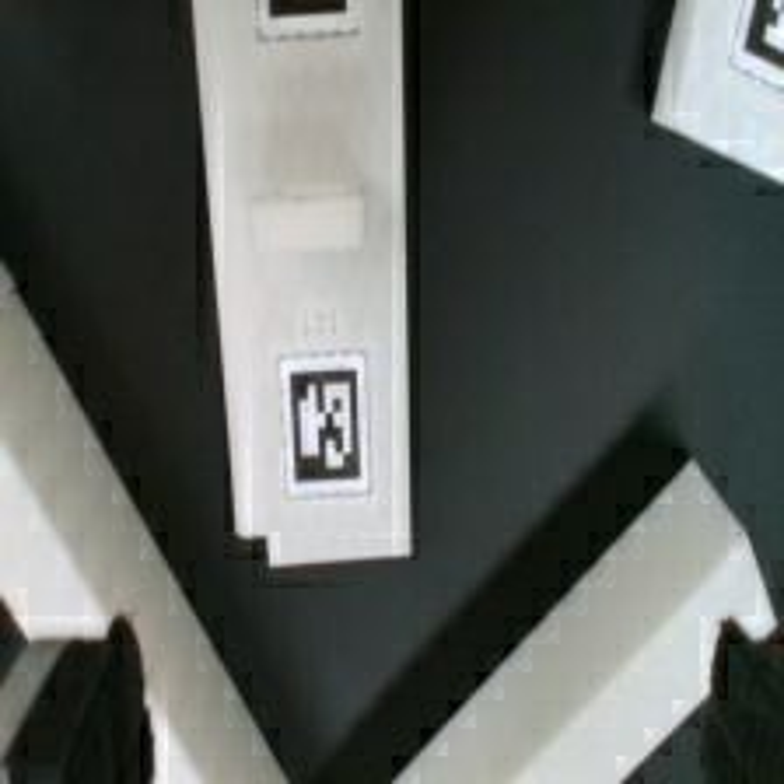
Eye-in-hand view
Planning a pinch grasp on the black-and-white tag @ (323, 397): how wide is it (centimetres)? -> ~2.4 cm
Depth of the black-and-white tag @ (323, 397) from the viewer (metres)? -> ~0.161 m
